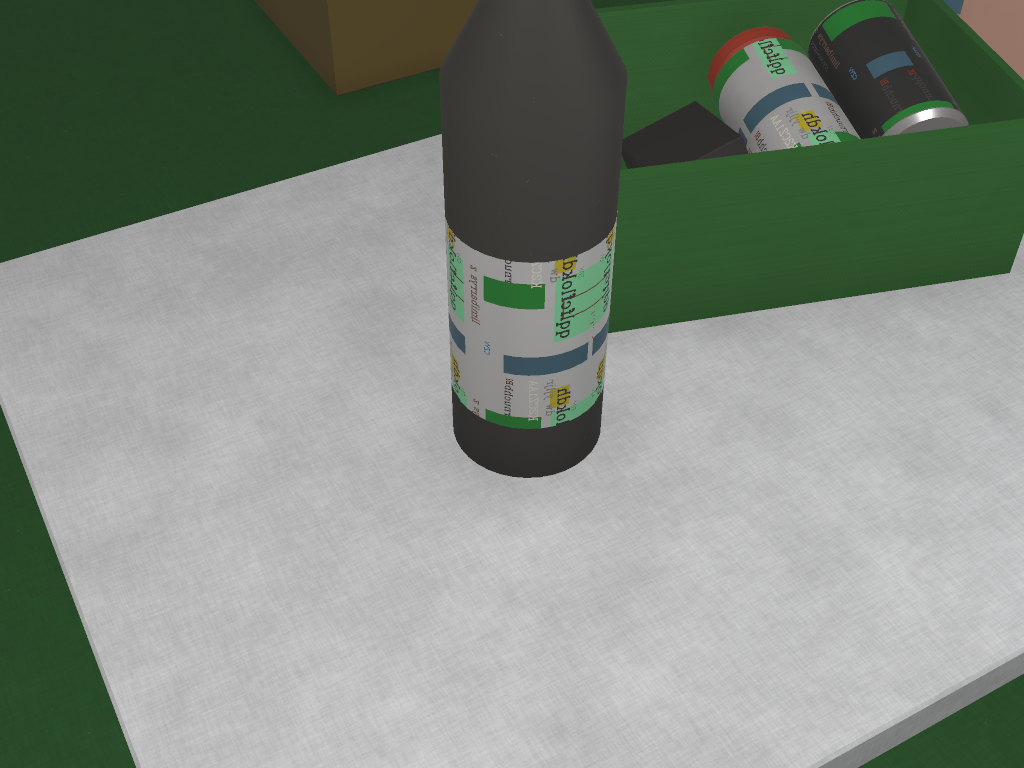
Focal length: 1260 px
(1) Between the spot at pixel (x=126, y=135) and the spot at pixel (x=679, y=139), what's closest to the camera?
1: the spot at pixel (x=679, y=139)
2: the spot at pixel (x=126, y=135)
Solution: 1
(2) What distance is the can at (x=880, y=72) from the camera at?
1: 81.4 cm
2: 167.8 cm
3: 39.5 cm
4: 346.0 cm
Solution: 1
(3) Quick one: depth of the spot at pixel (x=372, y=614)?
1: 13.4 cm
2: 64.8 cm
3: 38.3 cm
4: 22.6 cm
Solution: 2
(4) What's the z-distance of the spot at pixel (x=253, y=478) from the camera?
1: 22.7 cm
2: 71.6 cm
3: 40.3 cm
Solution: 2
